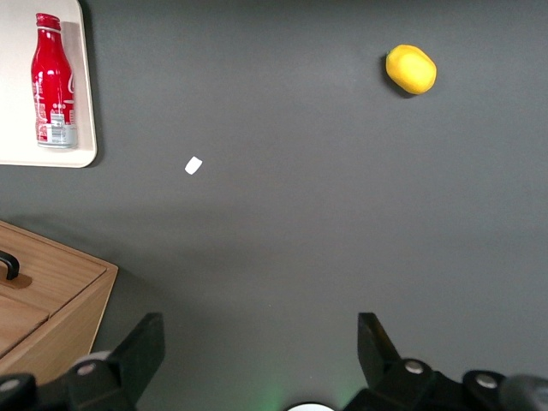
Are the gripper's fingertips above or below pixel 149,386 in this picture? The gripper's fingertips appear above pixel 149,386 in the picture.
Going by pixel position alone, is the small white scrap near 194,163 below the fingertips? No.
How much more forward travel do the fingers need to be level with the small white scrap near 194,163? Still 40.8 cm.
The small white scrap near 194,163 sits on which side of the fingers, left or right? Hmm, left.
